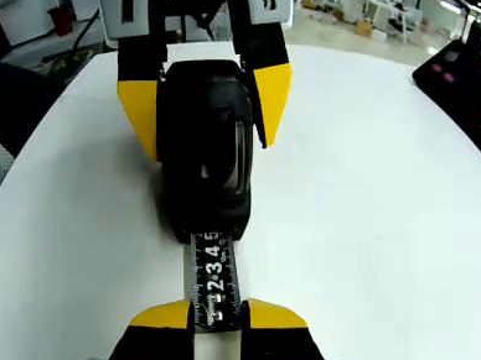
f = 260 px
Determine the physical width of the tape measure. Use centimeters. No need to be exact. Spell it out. Two centimetres.
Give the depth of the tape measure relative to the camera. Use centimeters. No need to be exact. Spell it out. Twelve centimetres.
